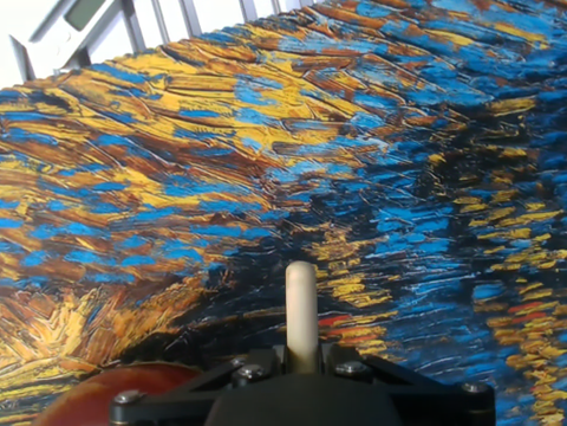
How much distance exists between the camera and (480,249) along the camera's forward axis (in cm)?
38.9

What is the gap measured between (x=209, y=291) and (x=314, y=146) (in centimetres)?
13.3

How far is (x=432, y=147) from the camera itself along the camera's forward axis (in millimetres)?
376

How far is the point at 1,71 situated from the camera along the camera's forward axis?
1.233 ft

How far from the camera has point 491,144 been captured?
375 mm

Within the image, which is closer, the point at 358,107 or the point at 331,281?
the point at 358,107

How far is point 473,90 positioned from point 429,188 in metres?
0.075

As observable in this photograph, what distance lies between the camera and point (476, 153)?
37.7 cm

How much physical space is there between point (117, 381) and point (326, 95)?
238 millimetres

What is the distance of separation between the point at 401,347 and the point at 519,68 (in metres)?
0.221

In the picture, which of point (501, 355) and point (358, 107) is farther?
point (501, 355)

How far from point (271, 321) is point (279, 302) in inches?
0.64

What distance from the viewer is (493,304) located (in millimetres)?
397

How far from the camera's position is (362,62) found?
0.367 metres

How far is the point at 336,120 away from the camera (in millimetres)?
375

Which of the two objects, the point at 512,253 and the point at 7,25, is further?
the point at 512,253

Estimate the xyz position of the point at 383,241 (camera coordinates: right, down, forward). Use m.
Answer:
(0.074, 0.021, 0.390)

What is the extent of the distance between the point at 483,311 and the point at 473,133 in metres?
0.135

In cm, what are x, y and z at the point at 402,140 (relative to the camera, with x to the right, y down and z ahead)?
(8.5, -5.2, 37.6)

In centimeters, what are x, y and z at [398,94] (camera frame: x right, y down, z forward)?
(8.1, -8.3, 37.0)

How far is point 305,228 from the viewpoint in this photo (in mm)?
391
